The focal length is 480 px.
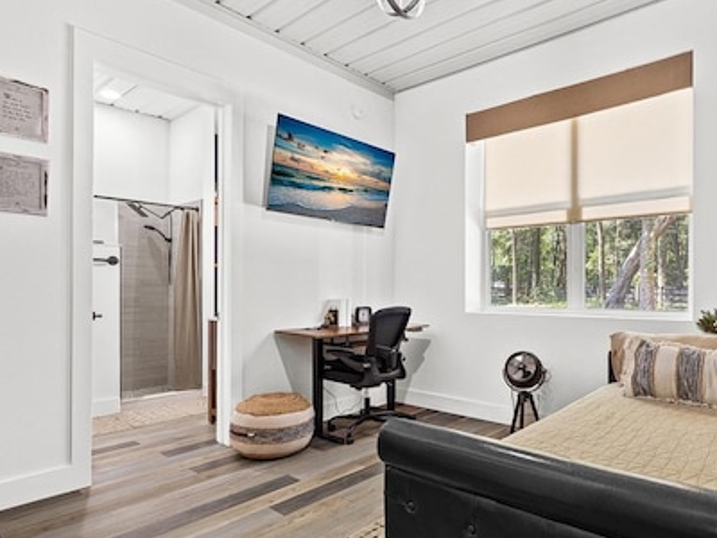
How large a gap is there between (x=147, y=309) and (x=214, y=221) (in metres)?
1.76

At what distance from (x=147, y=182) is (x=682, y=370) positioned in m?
5.56

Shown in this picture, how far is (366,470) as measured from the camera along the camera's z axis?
2.95 metres

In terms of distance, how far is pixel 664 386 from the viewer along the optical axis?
203cm

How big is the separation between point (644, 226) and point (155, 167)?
5118 millimetres

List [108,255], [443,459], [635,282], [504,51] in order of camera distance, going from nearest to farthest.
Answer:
[443,459] → [635,282] → [504,51] → [108,255]

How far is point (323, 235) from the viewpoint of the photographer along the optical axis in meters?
4.27

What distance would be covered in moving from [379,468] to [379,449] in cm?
177

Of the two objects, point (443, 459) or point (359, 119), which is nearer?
point (443, 459)

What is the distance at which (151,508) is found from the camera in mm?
2608

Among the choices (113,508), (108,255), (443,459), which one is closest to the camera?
(443,459)

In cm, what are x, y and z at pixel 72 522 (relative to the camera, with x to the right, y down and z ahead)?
(-133, 123, 252)

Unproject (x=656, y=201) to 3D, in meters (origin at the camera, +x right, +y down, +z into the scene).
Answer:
(2.06, -0.47, 3.03)

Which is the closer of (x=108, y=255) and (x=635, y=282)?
(x=635, y=282)

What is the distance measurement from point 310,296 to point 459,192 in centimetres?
157

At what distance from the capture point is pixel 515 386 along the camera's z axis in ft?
10.8

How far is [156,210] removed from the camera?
570 cm

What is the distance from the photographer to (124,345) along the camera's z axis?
5.34m

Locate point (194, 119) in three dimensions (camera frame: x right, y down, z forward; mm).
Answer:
(-1695, -1599, 5665)

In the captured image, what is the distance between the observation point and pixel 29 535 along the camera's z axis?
7.94 ft

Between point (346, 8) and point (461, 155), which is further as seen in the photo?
point (461, 155)

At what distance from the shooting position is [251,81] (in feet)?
12.7

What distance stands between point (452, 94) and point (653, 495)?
4055 mm
